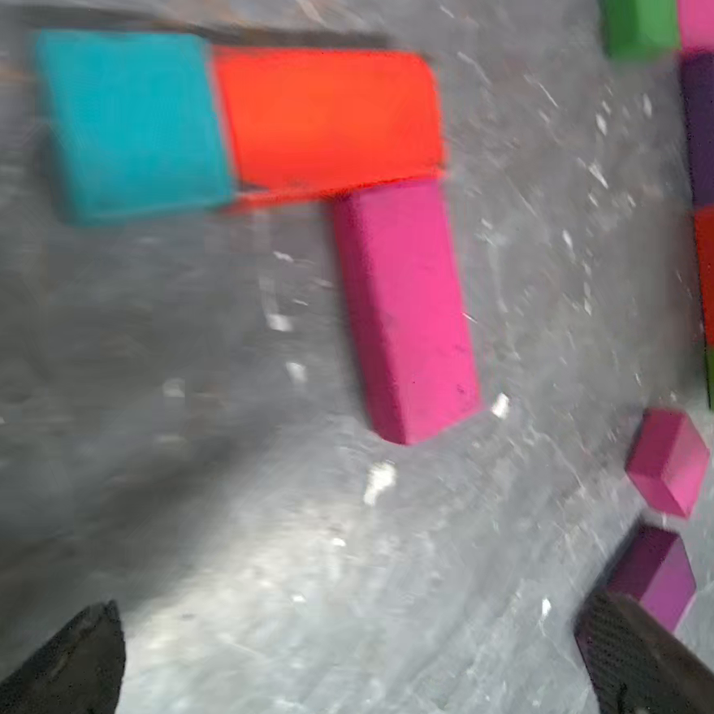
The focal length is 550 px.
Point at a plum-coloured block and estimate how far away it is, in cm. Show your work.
Pixel: (389, 220)
Endpoints: (383, 185), (429, 437)
Span in the image = √((429 − 383)² + (437 − 185)²) = 256 px
Actual span ≈ 6.1 cm
Depth = focal length × actual span ÷ span in the image = 550 × 6.1 ÷ 256 = 13.1 cm
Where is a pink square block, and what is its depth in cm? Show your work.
Pixel: (665, 467)
Endpoints: (653, 508), (684, 414)
Span in the image = √((684 − 653)² + (508 − 414)²) = 99 px
Actual span ≈ 3.9 cm
Depth = focal length × actual span ÷ span in the image = 550 × 3.9 ÷ 99 = 21.7 cm
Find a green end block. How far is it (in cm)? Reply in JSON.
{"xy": [638, 0], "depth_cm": 19.8}
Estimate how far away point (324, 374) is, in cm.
14.1
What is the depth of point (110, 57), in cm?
9.8
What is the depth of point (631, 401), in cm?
22.5
